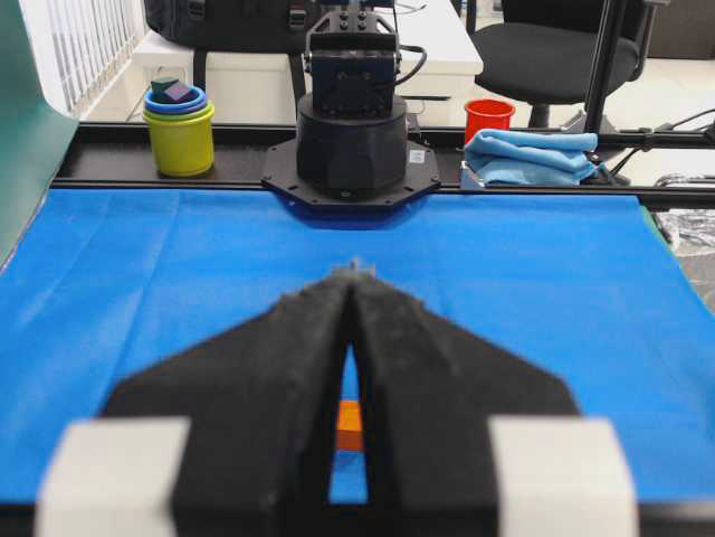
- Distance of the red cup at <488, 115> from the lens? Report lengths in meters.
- 0.838m
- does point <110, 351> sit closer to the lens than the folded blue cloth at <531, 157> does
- Yes
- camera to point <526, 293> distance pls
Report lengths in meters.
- 0.606m
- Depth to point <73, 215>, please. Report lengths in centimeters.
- 71.4cm
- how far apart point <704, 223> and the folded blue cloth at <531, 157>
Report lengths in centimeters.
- 100.4cm
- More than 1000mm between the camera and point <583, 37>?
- Yes
